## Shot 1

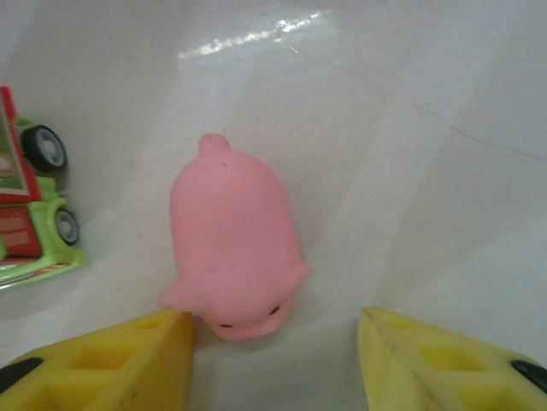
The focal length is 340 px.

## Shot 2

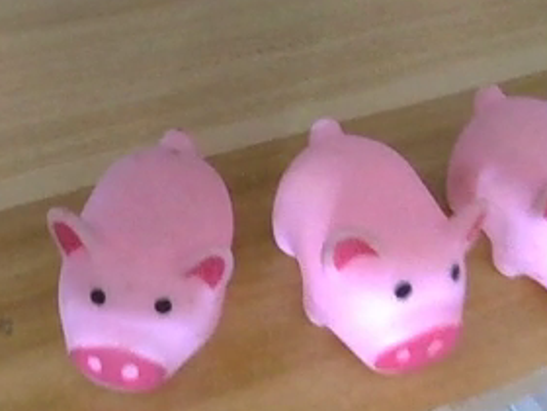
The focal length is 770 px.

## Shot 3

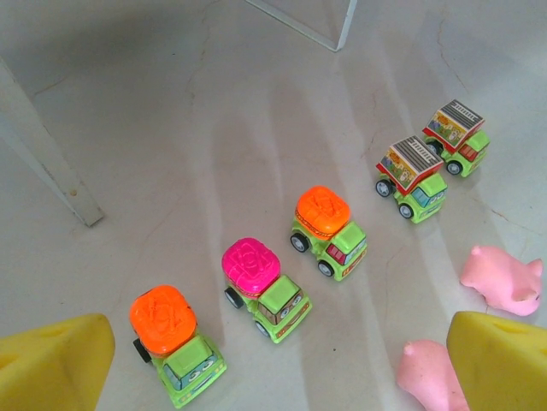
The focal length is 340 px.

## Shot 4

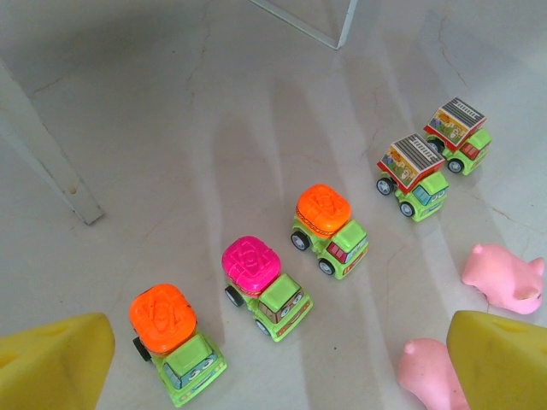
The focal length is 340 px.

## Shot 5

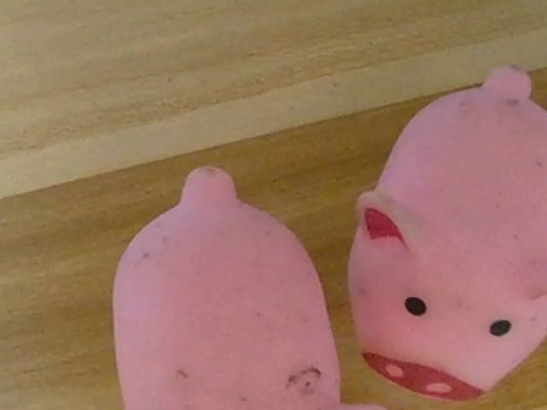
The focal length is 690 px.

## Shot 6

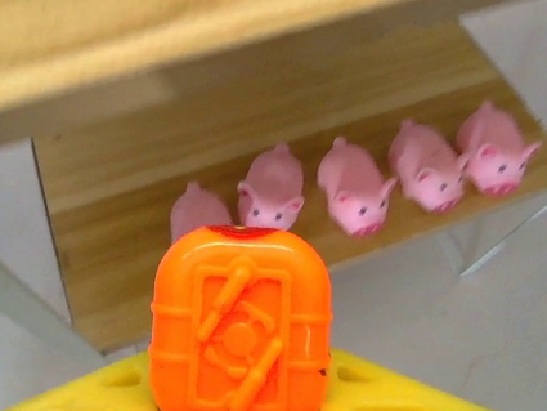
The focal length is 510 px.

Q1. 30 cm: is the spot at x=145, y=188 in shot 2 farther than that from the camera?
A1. no

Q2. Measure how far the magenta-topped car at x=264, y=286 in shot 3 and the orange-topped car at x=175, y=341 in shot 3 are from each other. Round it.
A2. I'd say 5 cm.

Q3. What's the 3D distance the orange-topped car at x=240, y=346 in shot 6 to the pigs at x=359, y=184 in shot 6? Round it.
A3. They're about 20 cm apart.

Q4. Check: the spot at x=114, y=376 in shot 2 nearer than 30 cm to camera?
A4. yes

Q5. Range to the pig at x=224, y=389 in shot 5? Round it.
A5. Roughly 7 cm.

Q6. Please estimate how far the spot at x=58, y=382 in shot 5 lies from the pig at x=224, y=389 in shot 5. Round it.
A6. 5 cm or so.

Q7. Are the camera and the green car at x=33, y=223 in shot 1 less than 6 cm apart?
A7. no

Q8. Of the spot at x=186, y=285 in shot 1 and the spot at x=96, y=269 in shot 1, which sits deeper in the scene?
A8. The spot at x=96, y=269 in shot 1 is farther.

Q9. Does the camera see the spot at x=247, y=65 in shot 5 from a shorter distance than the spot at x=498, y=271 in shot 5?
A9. no

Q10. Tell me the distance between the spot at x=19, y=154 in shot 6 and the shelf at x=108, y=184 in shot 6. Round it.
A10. Somewhere around 24 cm.

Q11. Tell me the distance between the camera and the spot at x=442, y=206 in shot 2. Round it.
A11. Maybe 18 cm.

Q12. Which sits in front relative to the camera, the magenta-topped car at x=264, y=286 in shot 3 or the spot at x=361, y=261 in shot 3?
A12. The magenta-topped car at x=264, y=286 in shot 3 sits closer.

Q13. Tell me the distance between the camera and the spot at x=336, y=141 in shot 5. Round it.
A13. It's 13 cm away.

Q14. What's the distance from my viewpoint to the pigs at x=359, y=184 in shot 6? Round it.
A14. Roughly 26 cm.

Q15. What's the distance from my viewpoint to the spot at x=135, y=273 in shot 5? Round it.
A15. It's 8 cm away.

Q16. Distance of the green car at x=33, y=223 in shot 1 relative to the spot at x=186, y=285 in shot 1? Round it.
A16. Best guess: 4 cm.

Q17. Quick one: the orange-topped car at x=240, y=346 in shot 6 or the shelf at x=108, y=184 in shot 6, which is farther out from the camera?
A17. That would be the shelf.

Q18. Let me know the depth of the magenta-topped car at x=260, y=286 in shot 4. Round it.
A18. It's about 17 cm away.

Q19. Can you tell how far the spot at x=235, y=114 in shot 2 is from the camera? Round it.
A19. The depth is 20 cm.

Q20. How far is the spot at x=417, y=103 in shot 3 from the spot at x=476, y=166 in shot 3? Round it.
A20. Around 8 cm, point to point.

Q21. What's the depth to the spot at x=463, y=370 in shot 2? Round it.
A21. I'd estimate 15 cm.

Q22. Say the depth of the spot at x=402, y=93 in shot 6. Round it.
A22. It's 32 cm away.

